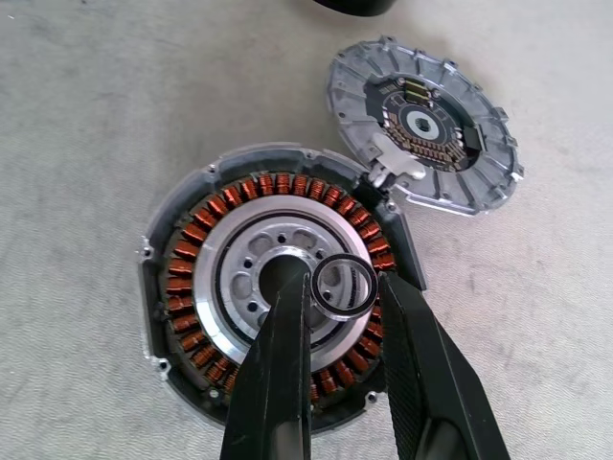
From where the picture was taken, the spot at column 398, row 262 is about 12.8 cm away.
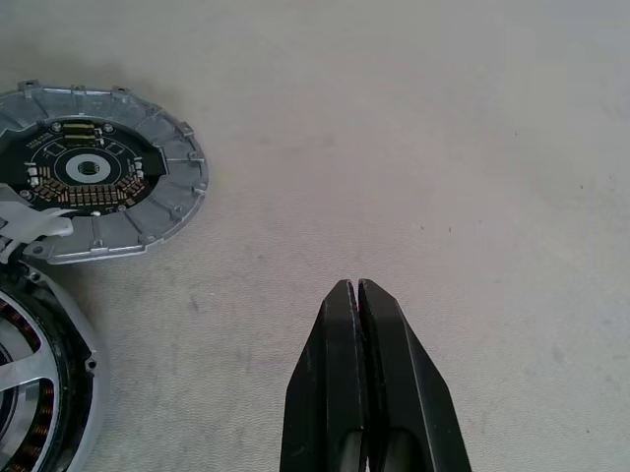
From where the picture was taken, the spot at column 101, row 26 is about 19.3 cm away.
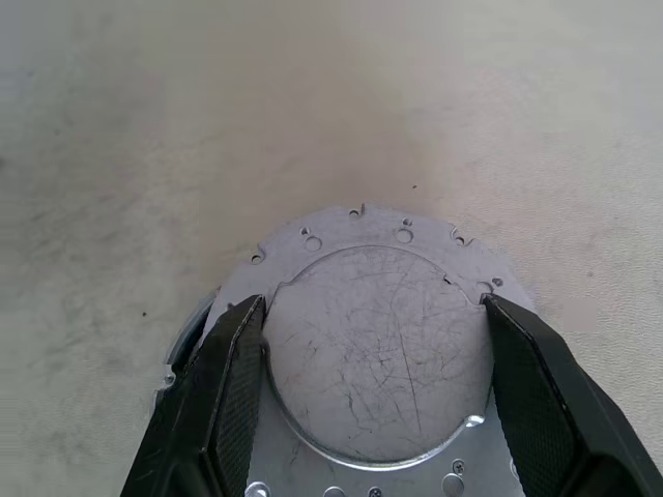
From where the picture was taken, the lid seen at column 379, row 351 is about 9.3 cm away.
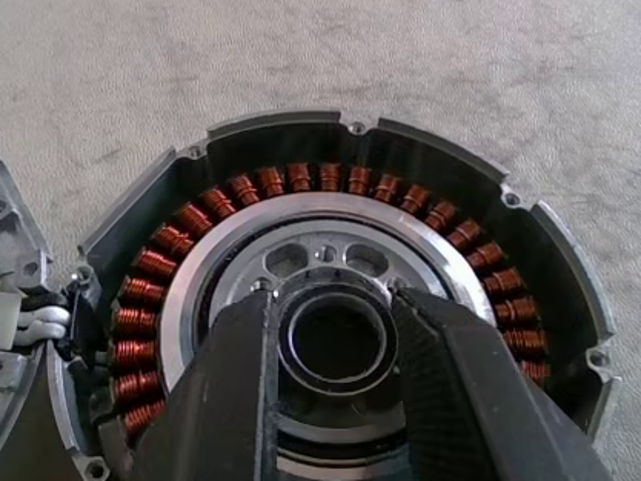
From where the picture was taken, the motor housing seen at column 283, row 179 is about 12.1 cm away.
